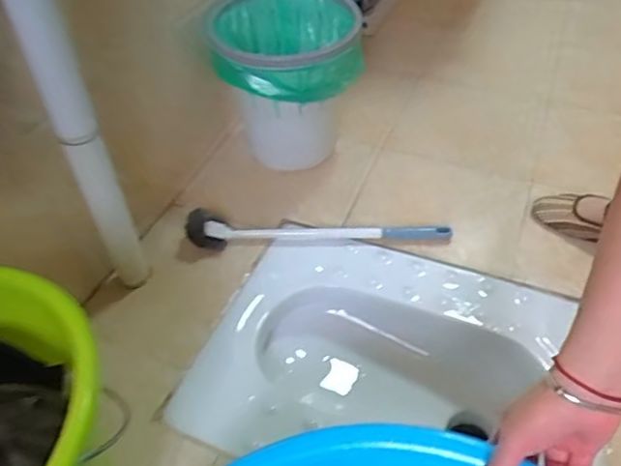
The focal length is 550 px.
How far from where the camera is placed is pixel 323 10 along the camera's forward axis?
1018 millimetres

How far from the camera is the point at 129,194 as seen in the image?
905 millimetres

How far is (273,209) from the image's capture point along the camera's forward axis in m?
1.01

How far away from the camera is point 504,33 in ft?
4.86

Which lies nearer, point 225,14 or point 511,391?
point 511,391

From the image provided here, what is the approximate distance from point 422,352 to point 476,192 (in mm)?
330

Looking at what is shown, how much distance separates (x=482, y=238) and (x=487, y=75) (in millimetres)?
569

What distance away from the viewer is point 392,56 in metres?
1.36

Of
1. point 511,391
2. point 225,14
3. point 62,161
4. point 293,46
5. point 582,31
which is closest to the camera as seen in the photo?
point 62,161

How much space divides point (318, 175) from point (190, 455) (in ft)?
1.86

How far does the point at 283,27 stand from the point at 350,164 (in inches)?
11.33

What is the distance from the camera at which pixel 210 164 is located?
1.10m

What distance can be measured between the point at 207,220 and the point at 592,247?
2.107ft

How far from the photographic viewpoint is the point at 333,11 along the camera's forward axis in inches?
39.74

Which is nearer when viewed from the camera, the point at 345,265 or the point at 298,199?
the point at 345,265

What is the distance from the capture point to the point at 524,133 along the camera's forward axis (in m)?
1.15

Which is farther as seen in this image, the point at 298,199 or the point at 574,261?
the point at 298,199

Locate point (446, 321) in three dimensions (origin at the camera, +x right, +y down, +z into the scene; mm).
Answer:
(216, 141, 870)

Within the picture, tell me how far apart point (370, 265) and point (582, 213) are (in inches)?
14.57

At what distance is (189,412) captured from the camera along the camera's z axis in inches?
29.23

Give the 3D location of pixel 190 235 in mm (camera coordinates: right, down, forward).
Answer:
(-203, 4, 925)

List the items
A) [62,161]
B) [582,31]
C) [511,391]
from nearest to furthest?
[62,161] → [511,391] → [582,31]

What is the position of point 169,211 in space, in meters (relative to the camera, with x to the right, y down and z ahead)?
(-0.254, -0.039, 0.988)
